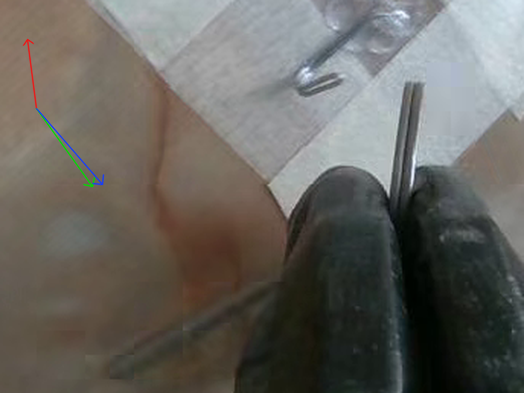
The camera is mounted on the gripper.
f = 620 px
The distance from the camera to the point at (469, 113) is 5 in.
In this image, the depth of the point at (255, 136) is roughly 5 in.
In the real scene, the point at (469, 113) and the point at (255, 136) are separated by 2 in, point to point.
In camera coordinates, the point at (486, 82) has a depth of 5 in.
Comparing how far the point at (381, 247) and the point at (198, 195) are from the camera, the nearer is the point at (381, 247).
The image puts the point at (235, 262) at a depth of 5 in.
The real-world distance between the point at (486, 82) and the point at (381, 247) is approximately 3 in.
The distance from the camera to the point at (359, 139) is 5 in.
